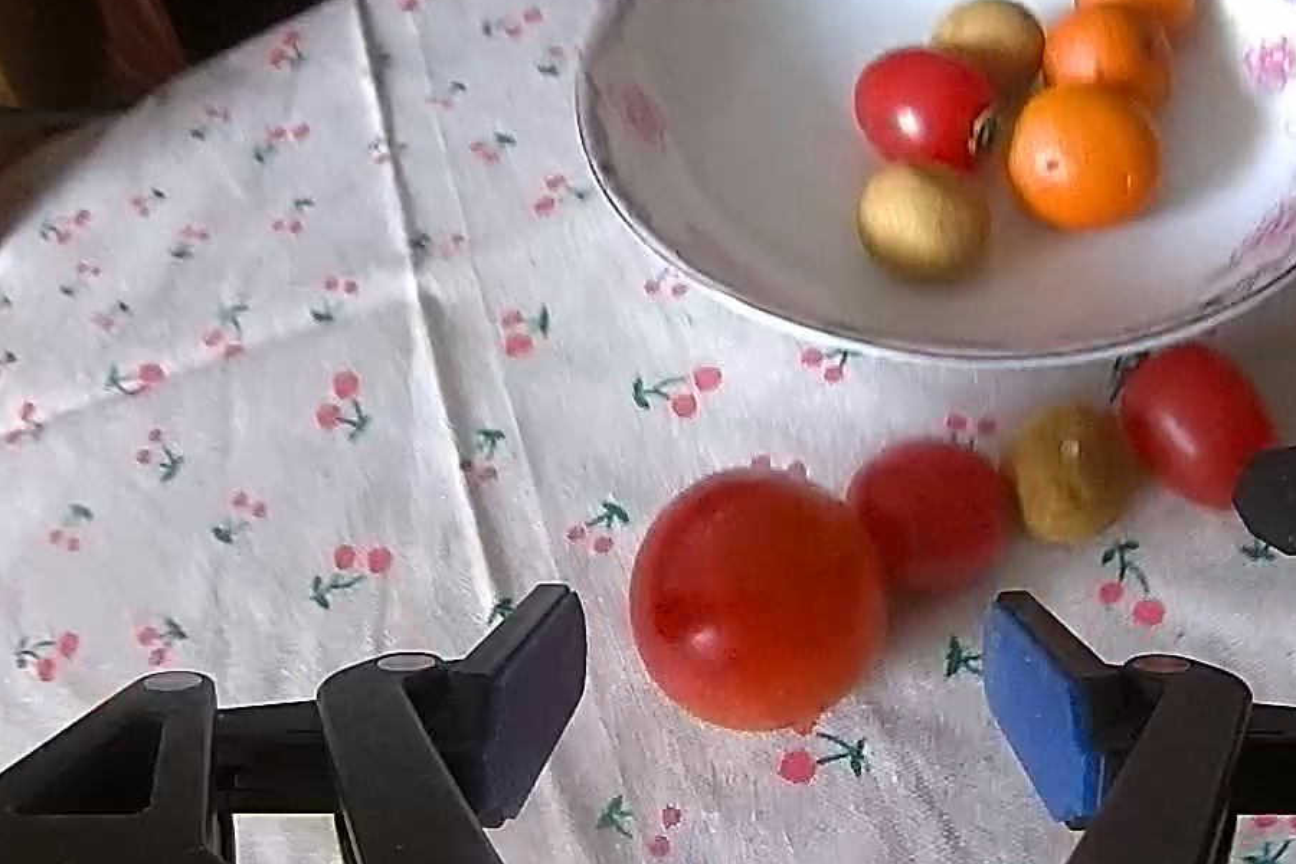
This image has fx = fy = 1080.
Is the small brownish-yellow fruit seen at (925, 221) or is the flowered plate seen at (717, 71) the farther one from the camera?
The flowered plate.

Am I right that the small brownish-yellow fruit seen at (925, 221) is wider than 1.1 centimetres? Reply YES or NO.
YES.

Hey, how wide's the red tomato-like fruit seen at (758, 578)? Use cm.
4.1 centimetres.

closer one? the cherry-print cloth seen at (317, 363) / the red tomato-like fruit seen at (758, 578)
The red tomato-like fruit.

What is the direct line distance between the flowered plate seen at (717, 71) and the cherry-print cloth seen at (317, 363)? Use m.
0.124 metres.

